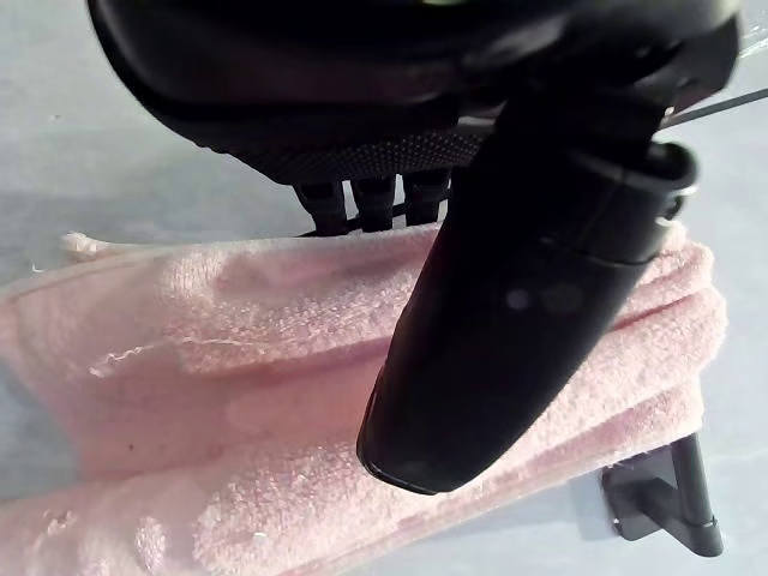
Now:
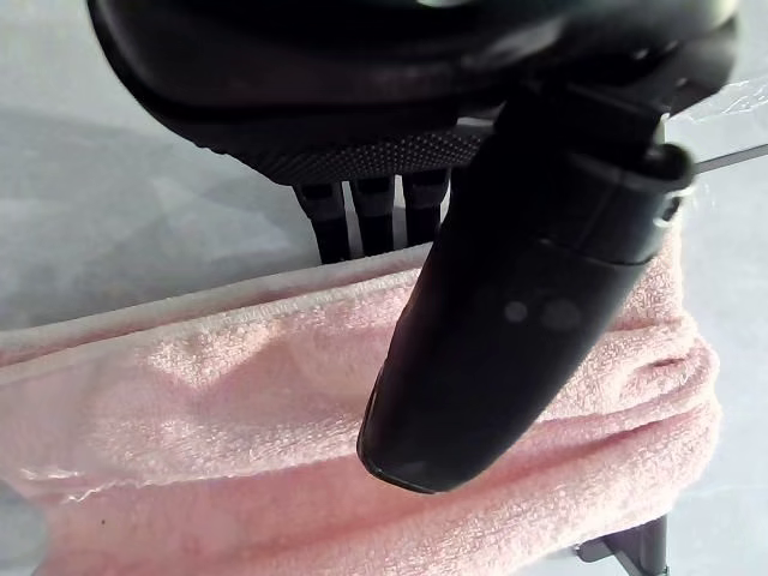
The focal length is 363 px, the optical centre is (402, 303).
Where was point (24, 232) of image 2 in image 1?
[79, 210]
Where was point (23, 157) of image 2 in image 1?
[85, 149]
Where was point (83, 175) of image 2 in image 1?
[134, 162]
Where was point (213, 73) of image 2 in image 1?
on the gripper
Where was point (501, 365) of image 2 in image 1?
on the gripper
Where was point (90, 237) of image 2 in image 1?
[136, 212]
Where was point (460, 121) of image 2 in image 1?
on the gripper
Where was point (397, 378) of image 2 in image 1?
on the gripper
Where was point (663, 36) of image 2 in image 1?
on the gripper
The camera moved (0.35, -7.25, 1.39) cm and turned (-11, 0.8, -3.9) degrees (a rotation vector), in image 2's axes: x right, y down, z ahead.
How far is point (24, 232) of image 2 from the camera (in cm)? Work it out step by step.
Match in image 1: (79, 210)
Lens distortion: small
Corrected for the turn = (79, 210) rotated by (11, -0.8, 3.9) degrees = (54, 104)
Parallax in y = 104 - 232 = -128 px
Pixels from centre = 104 - 303 = -199 px
Depth = (focal length * move down - pixels from centre * move ahead) / parallax = (363 * (-7.25) - (-199) * 1.39) / (-128) = (-2631.75 - (-276.61)) / (-128) = -2355.14 / (-128) = 18.4 cm
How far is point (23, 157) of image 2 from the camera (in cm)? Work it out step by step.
Match in image 1: (85, 149)
Lens distortion: too large to triangulate
Depth by eye: about 17.7 cm
